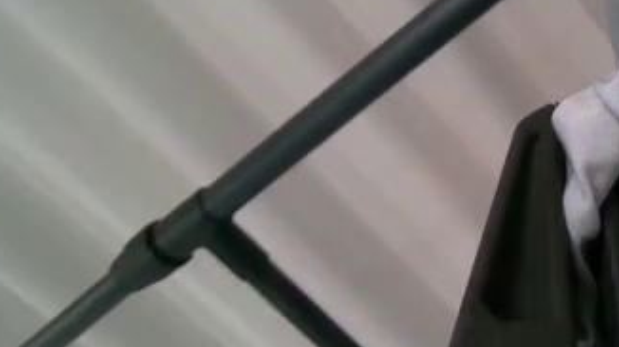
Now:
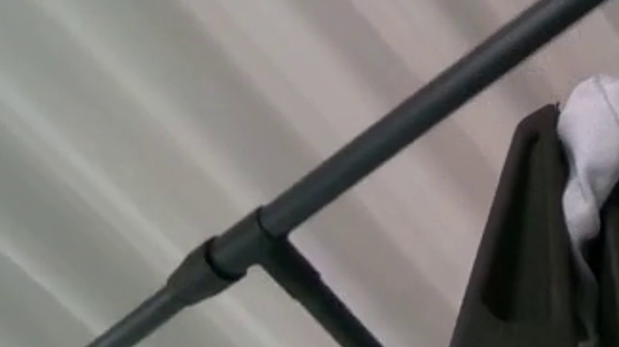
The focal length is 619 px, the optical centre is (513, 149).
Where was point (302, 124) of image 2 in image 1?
[269, 109]
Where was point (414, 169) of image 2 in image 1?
[381, 146]
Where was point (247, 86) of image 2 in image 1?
[206, 67]
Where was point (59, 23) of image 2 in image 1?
[3, 6]
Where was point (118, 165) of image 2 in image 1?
[75, 152]
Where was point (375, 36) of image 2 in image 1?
[335, 14]
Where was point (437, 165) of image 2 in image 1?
[404, 144]
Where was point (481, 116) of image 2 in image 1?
[447, 93]
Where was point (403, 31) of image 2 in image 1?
[364, 7]
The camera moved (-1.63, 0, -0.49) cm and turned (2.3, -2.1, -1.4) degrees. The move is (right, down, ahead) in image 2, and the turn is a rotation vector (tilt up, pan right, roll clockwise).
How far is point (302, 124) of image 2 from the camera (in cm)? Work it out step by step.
Match in image 1: (269, 109)
Lens distortion: small
With the camera's turn undone = (269, 109) rotated by (-2.3, 2.1, 1.4) degrees = (296, 129)
Parallax in x = 296 - 302 = -6 px, too small to triangulate
Depth by eye ≈ 103.4 cm
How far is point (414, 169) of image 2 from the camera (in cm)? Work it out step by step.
Match in image 1: (381, 146)
Lens distortion: small
With the camera's turn undone = (381, 146) rotated by (-2.3, 2.1, 1.4) degrees = (404, 168)
Parallax in x = 404 - 414 = -10 px
Pixels from centre = 404 - 513 = -109 px
Depth = (focal length * move right - pixels from centre * move ahead) / parallax = (619 * (-1.63) - (-109) * (-0.49)) / (-10) = (-1008.97 - 53.41) / (-10) = -1062.38 / (-10) = 106.2 cm
